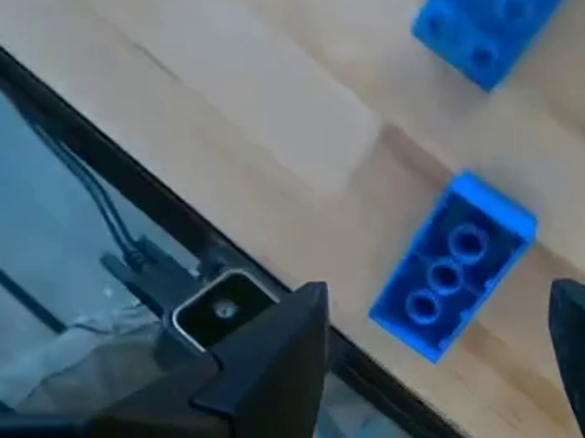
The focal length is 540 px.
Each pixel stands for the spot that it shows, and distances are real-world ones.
### Between the spot at [33, 229] and the spot at [302, 300], how far is it?
around 27.2cm

### Check whether the distance from the camera to the spot at [302, 300] exceeds 5cm.
yes

### What's the depth of the spot at [126, 183] in this frame?
around 27.7cm

### How far off is the spot at [150, 216] from whoever took this picture?
around 27.6cm

### Depth to the spot at [529, 127], please.
around 16.9cm

### What distance separates the spot at [33, 229] from the camera?
around 32.9cm

### Of the spot at [226, 404] and the spot at [150, 4], which one is farther from the camera?
the spot at [150, 4]

### If you stretched a string from the spot at [529, 127] straight to the spot at [126, 183], how long would it be?
around 19.2cm

